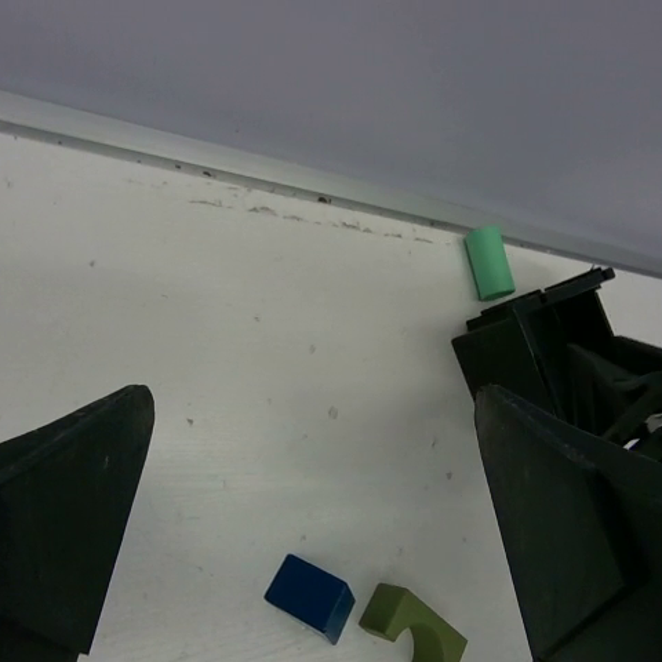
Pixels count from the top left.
If the blue block at (304, 589) were picked up and set down at the green cylinder, it would have traveled across the image to the right.
The green cylinder is the target; the vertical direction the blue block at (304, 589) needs to travel in the image is up.
toward the green cylinder, the camera-relative depth direction for the blue block at (304, 589): farther
